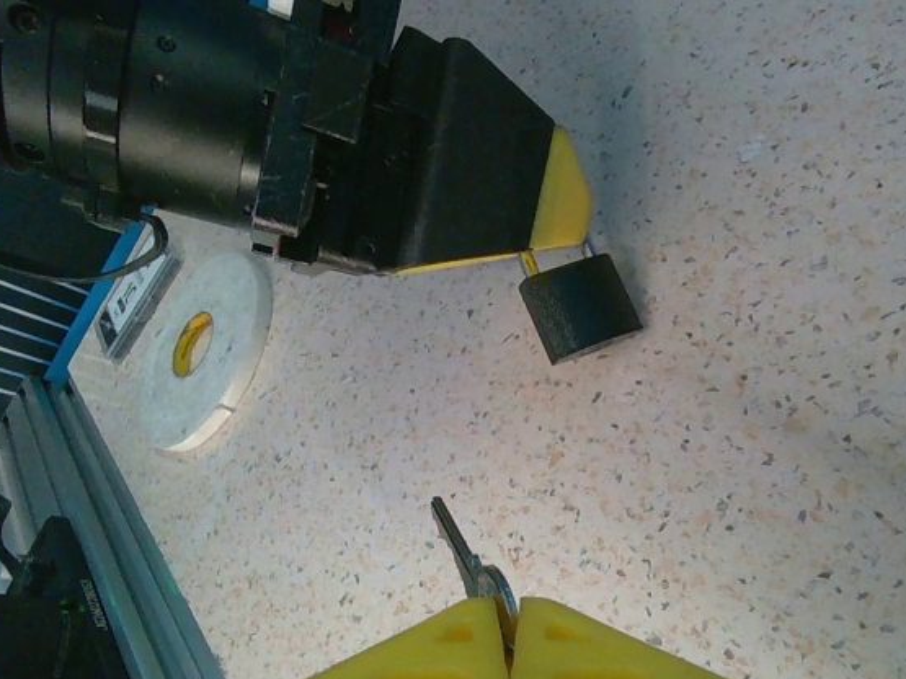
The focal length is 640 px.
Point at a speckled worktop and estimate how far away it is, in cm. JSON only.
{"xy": [794, 327], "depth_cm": 18.1}
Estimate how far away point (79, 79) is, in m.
0.139
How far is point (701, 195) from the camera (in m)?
0.213
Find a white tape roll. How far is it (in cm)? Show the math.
Location: (198, 351)
Endpoints: (173, 449), (237, 253)
Size in the image = √((237 − 173)² + (449 − 253)²) = 206 px
True size ≈ 11.9 cm
Depth = focal length × true size / size in the image = 640 × 11.9 / 206 = 37.0 cm
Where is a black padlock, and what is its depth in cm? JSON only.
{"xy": [581, 310], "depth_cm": 20.2}
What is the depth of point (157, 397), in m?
0.379
